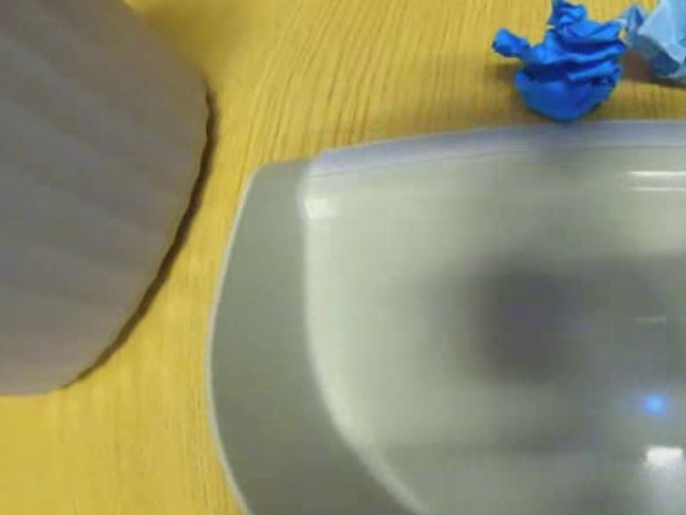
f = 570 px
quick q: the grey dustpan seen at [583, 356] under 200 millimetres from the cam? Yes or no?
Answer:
Yes
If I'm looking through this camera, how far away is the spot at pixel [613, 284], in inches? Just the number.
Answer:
4.9
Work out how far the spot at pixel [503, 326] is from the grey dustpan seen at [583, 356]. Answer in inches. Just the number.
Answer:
0.9
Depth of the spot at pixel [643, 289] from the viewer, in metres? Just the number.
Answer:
0.120
